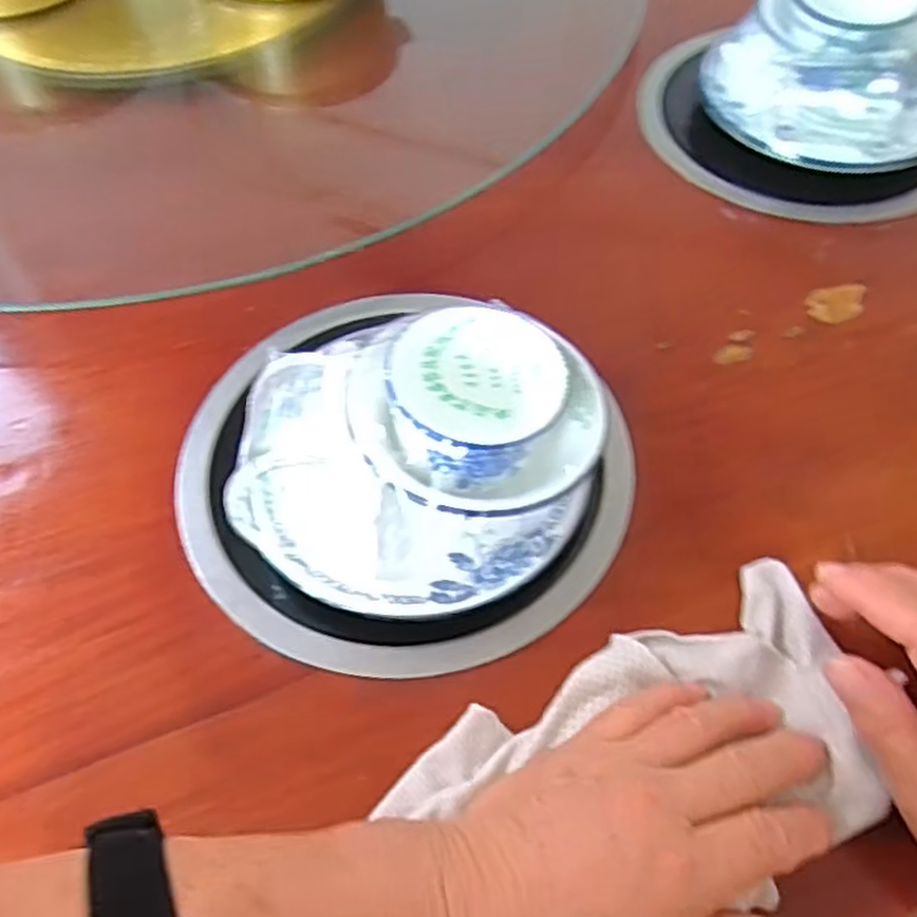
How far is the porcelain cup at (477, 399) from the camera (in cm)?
33.6
